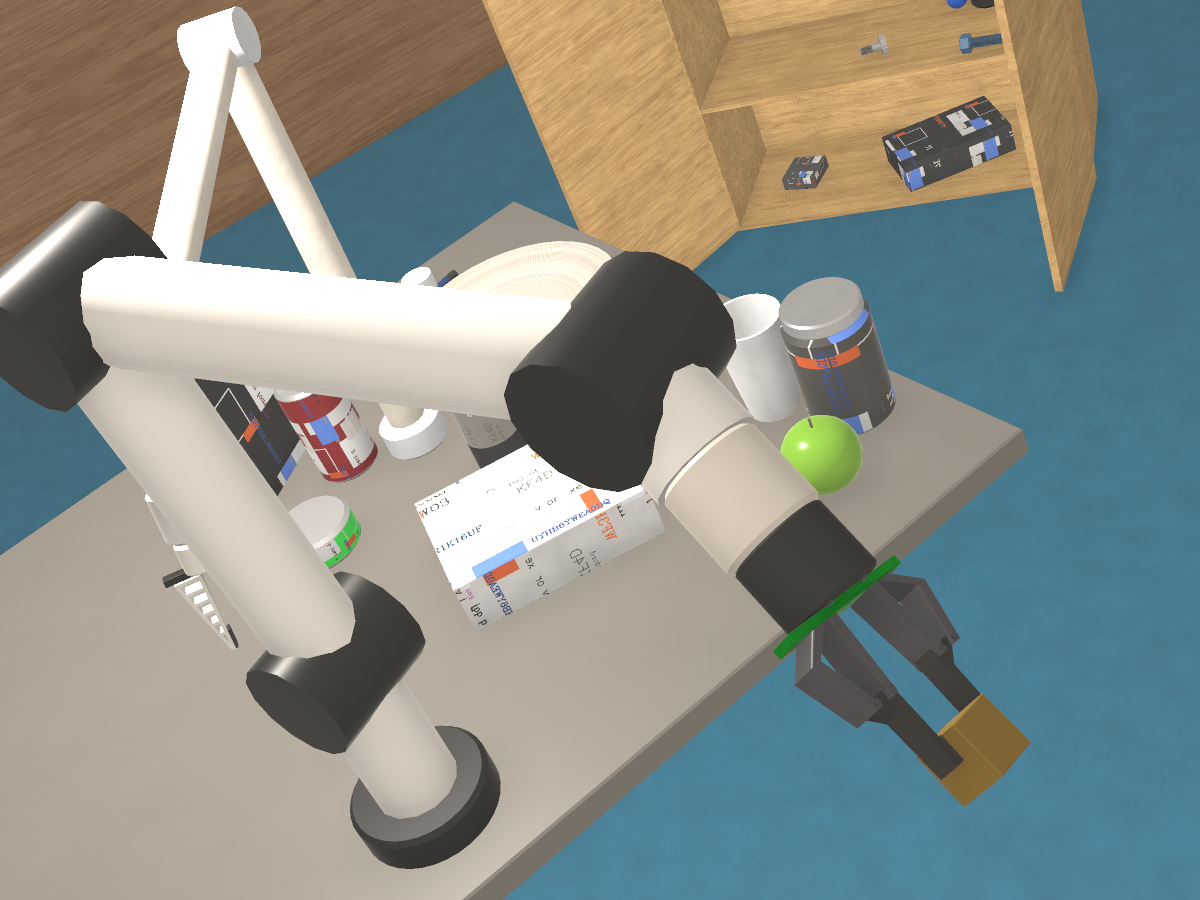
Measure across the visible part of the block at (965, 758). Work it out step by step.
Actual size ≈ 4.7 cm
Edges: (941, 783), (1006, 718)
Size in pixels = √((1006 − 941)² + (783 − 718)²) = 92 px
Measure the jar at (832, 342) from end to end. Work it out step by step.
Actual size ≈ 14.5 cm
Edges: (811, 281), (863, 432)
Size in pixels = √((863 − 811)² + (432 − 281)²) = 160 px
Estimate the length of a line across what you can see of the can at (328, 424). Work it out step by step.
Actual size ≈ 6.4 cm
Edges: (302, 441), (355, 409)
Size in pixels = √((355 − 302)² + (441 − 409)²) = 62 px
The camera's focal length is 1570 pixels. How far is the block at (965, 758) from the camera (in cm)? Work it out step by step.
Depth = focal length × actual size / size in pixels = 1570 × 4.7 / 92 = 80.2 cm
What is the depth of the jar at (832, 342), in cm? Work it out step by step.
Depth = focal length × actual size / size in pixels = 1570 × 14.5 / 160 = 142.3 cm
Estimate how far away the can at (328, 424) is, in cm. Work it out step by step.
Depth = focal length × actual size / size in pixels = 1570 × 6.4 / 62 = 162.1 cm
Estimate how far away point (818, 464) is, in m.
1.36
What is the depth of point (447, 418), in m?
1.70
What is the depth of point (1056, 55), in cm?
270.8
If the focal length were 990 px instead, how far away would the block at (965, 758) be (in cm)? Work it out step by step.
Depth = focal length × actual size / size in pixels = 990 × 4.7 / 92 = 50.6 cm
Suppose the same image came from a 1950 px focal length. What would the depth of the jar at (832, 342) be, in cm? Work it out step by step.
Depth = focal length × actual size / size in pixels = 1950 × 14.5 / 160 = 176.7 cm
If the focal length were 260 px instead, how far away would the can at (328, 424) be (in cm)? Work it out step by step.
Depth = focal length × actual size / size in pixels = 260 × 6.4 / 62 = 26.8 cm
